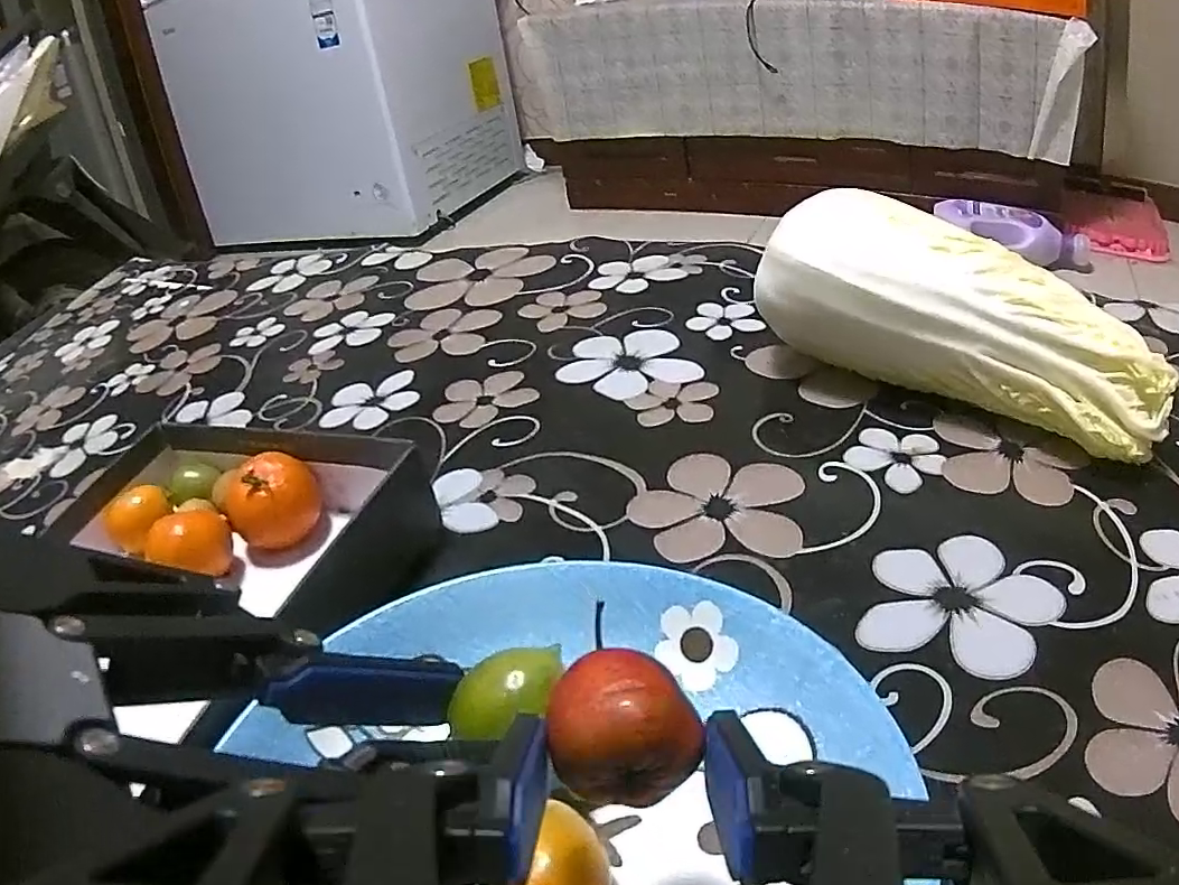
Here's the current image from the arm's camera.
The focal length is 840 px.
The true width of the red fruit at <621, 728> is 2.8 cm.
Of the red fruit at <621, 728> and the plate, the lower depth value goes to the red fruit.
